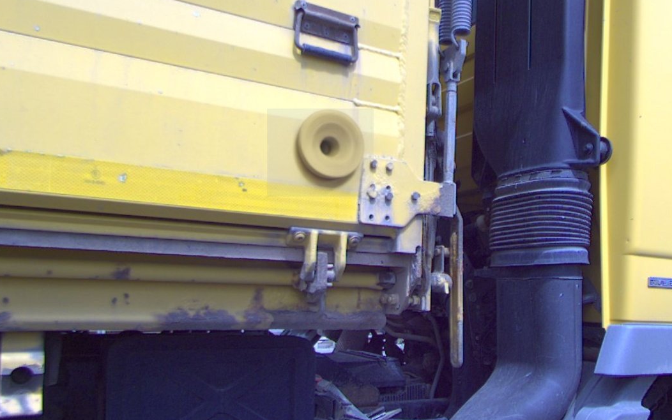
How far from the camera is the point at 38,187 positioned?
50.2 inches

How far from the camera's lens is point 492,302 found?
1714 millimetres

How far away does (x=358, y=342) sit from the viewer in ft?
10.5

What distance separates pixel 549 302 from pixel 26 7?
133cm

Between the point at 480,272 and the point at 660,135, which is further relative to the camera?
the point at 480,272

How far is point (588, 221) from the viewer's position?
5.26ft

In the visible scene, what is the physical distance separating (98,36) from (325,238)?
24.2 inches

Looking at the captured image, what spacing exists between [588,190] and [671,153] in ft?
0.77

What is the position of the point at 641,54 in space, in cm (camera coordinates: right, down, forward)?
(72, -35, 146)

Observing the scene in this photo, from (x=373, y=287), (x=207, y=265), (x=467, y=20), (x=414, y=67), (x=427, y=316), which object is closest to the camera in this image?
(x=207, y=265)

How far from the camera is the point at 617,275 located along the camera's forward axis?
1584 millimetres

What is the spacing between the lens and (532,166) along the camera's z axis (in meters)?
1.64

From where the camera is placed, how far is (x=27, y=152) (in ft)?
4.17

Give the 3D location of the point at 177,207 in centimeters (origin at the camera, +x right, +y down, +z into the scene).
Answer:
(-34, 0, 140)

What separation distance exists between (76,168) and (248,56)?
0.45 m

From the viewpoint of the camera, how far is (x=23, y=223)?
127 centimetres

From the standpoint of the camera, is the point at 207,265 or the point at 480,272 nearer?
the point at 207,265

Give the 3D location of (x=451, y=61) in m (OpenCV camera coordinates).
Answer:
(0.24, -0.29, 1.31)

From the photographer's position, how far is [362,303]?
2.92 m

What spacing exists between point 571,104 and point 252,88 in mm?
924

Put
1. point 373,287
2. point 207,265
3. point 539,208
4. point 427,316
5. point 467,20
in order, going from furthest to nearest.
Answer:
point 373,287 → point 427,316 → point 539,208 → point 467,20 → point 207,265

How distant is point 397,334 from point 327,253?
1519mm
